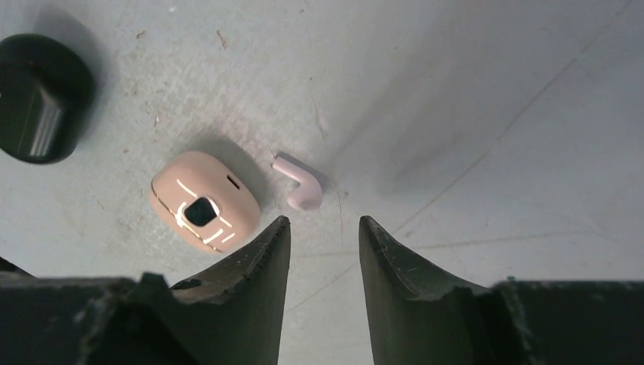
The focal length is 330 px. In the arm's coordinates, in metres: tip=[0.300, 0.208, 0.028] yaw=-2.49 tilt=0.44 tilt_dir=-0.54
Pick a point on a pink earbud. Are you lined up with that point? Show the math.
Pink earbud: at (310, 192)
Where the gripper would land: (330, 200)
Offset right in the picture: about -0.011 m
Offset up in the picture: about 0.004 m
Picture right, in the arm's axes = (cos(yaw), sin(yaw)) = (cos(-2.49), sin(-2.49)) = (-0.795, -0.606)
Picture up, in the arm's axes = (-sin(yaw), cos(yaw)) = (0.606, -0.795)
Move = offset right * picture right + offset up * picture up = -0.011 * (-0.795, -0.606) + 0.004 * (0.606, -0.795) = (0.011, 0.003) m
Goal = tip + move = (0.300, 0.208) + (0.011, 0.003) = (0.311, 0.211) m
Distance to move = sqrt(0.011^2 + 0.003^2) = 0.011 m
Lined up (within 0.02 m)? 0.011 < 0.02, so yes
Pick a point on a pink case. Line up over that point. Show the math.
Pink case: at (203, 211)
Where the gripper would land: (330, 200)
Offset right in the picture: about -0.057 m
Offset up in the picture: about 0.003 m
Picture right, in the arm's axes = (cos(yaw), sin(yaw)) = (cos(-2.49), sin(-2.49)) = (-0.795, -0.606)
Picture up, in the arm's axes = (-sin(yaw), cos(yaw)) = (0.606, -0.795)
Move = offset right * picture right + offset up * picture up = -0.057 * (-0.795, -0.606) + 0.003 * (0.606, -0.795) = (0.047, 0.032) m
Goal = tip + move = (0.300, 0.208) + (0.047, 0.032) = (0.347, 0.240) m
Distance to move = sqrt(0.047^2 + 0.032^2) = 0.057 m
Lined up before the move (within 0.02 m)? 0.057 >= 0.02, so no
